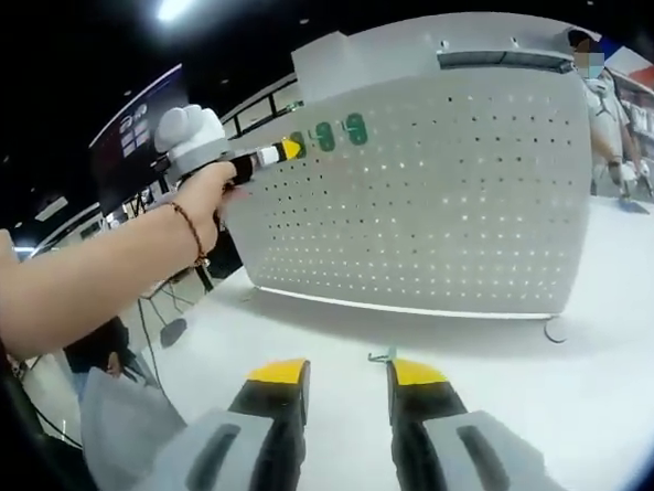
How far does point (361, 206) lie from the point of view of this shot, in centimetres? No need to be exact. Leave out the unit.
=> 34
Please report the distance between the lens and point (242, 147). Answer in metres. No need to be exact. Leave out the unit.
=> 0.41
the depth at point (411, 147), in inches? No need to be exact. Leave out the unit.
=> 10
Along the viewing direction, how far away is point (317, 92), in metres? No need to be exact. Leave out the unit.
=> 2.49
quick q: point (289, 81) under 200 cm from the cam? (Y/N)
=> N.
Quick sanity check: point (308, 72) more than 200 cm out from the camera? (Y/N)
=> Y.
